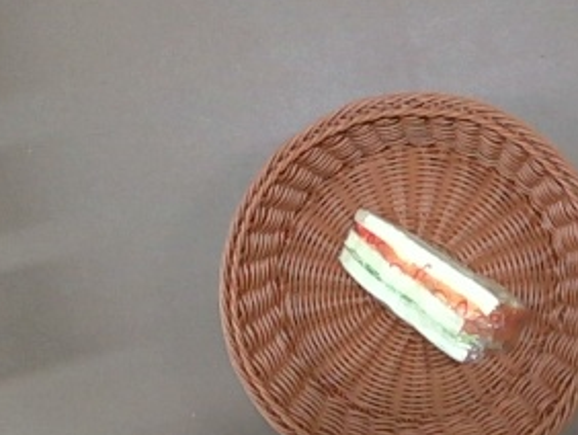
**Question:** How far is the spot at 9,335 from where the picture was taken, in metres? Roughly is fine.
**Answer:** Estimated at 0.69 metres.

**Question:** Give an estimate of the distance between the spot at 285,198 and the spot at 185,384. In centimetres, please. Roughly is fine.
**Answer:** I get 18 centimetres.

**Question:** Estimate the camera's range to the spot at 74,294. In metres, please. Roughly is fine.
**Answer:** It's 0.68 metres away.

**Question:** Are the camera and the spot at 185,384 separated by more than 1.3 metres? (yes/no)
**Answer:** No

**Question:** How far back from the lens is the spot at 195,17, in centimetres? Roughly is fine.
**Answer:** Roughly 66 centimetres.

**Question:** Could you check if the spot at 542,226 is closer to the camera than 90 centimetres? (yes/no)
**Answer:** Yes

